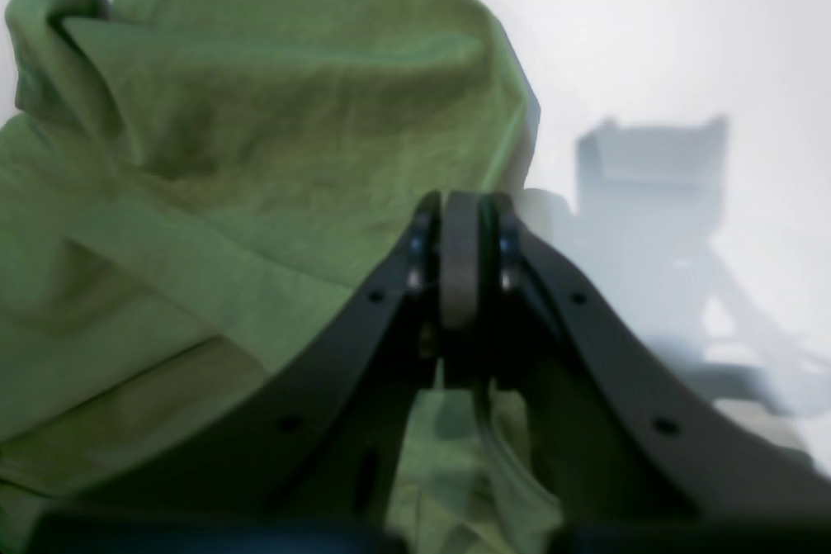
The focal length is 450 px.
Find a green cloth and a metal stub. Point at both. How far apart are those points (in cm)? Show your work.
Green cloth: at (252, 106), depth ≈ 15.1 cm
Metal stub: at (461, 236), depth ≈ 8.9 cm
Offset in the image plane ≈ 8.6 cm
Depth offset = 15.1 − 8.9 = 6.2 cm
Total distance = √(offset in the image plane² + depth offset²) = √(8.6² + 6.2²) = 10.6 cm
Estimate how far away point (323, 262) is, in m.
0.163
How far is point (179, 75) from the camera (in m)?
0.152
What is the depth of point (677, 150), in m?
0.134
